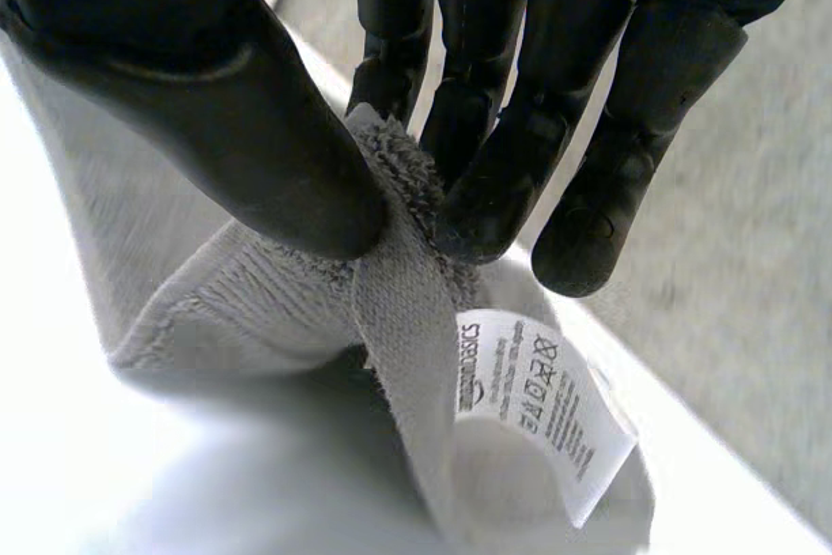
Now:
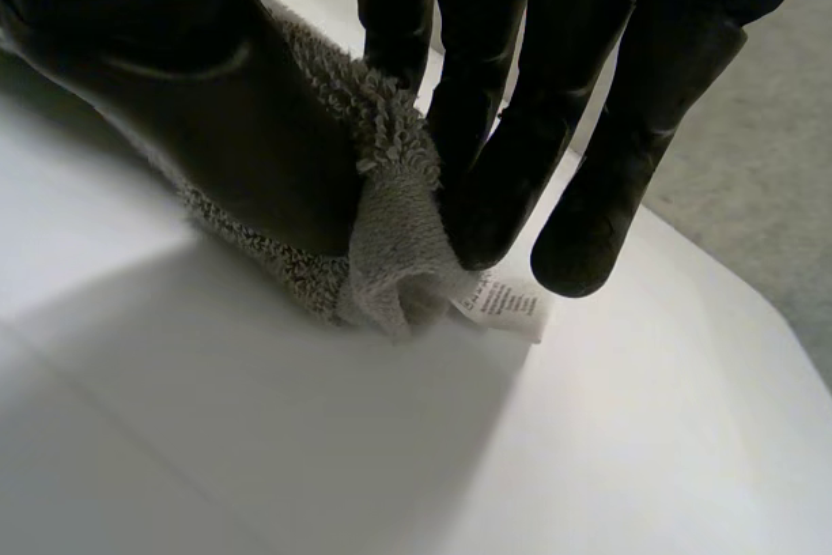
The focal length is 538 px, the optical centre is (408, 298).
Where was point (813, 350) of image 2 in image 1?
out of view
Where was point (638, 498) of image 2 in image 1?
out of view
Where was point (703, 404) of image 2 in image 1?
out of view
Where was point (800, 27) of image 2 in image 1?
out of view
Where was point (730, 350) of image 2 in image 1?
out of view
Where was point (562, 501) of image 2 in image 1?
out of view
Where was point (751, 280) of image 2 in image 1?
out of view
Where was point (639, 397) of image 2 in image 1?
out of view
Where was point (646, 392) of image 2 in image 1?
out of view
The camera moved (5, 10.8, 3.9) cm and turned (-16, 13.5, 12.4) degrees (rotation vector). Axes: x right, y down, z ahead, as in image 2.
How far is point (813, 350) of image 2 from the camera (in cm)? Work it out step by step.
In image 1: out of view, so can't triangulate
Depth ~ 55.0 cm
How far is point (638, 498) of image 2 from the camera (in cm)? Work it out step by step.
In image 1: out of view, so can't triangulate
Depth ~ 15.5 cm
